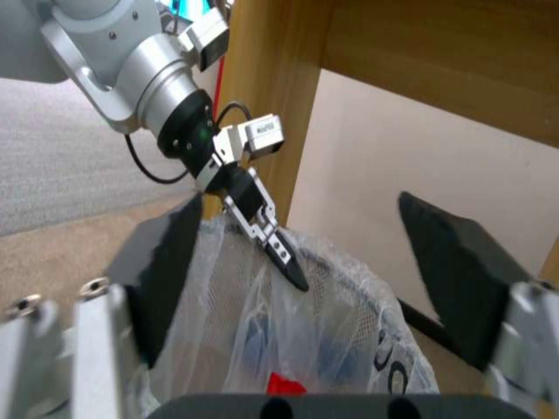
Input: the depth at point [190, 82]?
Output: About 10.6 in.
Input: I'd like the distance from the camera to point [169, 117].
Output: About 10.2 in.
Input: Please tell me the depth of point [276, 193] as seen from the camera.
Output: About 30.3 in.
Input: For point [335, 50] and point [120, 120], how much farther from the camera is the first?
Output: About 18.3 in.
